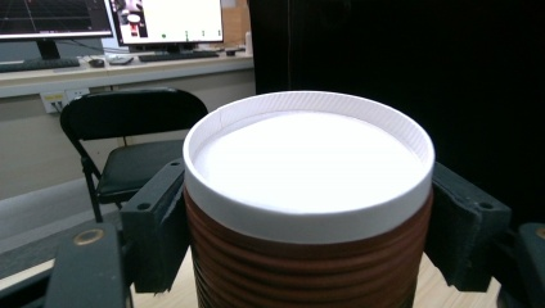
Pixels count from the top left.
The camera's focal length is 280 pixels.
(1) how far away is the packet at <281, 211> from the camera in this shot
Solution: Can't see any packet
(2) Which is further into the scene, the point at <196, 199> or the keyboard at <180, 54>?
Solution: The keyboard at <180, 54>
